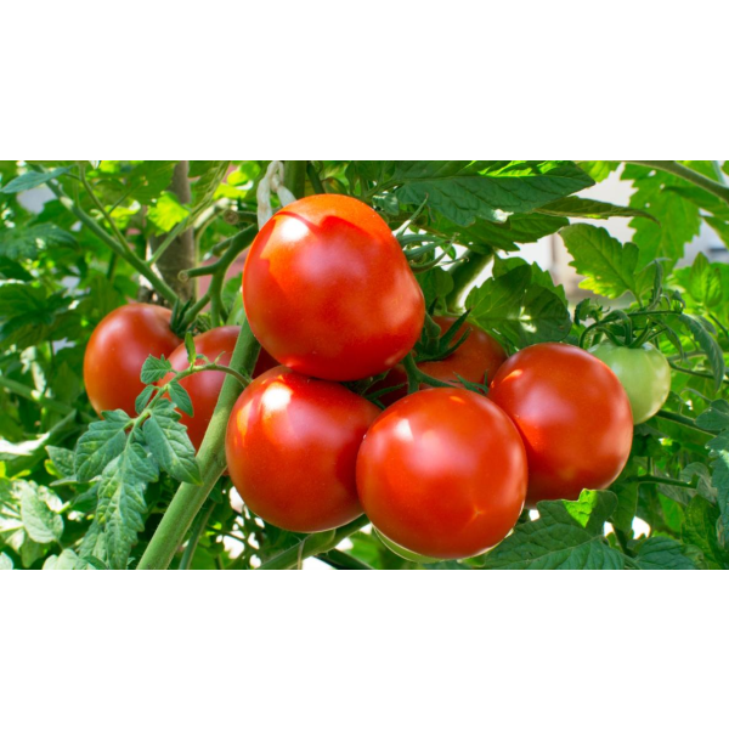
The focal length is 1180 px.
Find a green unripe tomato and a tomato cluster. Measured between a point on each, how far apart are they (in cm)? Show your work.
Green unripe tomato: pixel (638, 376), depth ≈ 58.2 cm
Tomato cluster: pixel (367, 447), depth ≈ 49.1 cm
Offset across the image ≈ 13.7 cm
Depth offset = 58.2 - 49.1 = 9.1 cm
Distance = sqrt(offset across the image^2 + depth offset^2) = sqrt(13.7^2 + 9.1^2) = 16.4 cm
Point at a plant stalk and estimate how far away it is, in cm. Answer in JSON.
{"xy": [205, 462], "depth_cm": 53.1}
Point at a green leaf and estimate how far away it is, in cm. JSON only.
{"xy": [485, 187], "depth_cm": 55.7}
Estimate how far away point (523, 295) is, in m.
0.612
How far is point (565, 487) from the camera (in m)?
0.512
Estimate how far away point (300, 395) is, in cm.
50.7
